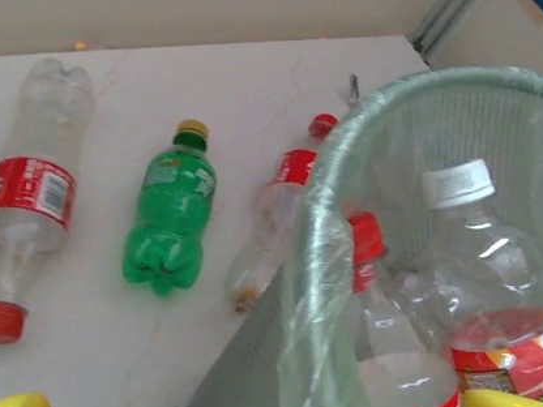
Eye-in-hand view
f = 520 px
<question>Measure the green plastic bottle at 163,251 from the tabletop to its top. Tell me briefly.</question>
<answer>I'd say 6.1 cm.</answer>
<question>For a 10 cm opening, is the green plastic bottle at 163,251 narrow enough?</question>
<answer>Yep.</answer>
